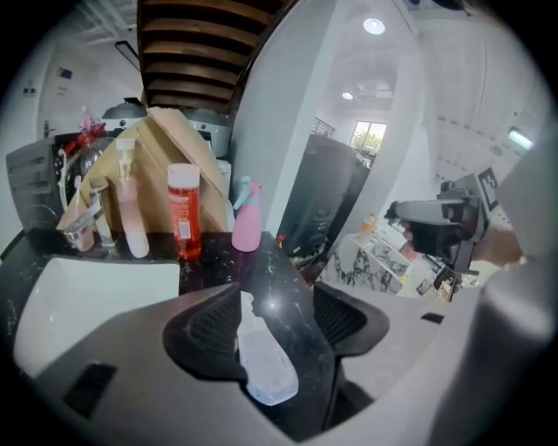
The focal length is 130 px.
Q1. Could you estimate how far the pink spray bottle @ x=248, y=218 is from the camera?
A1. Estimated at 13 inches.

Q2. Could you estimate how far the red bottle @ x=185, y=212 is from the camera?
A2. Estimated at 9 inches.

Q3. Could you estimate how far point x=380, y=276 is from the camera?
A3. Estimated at 23 inches.

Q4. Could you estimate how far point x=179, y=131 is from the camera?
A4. Estimated at 9 inches.

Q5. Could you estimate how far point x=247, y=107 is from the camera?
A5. Estimated at 51 inches.

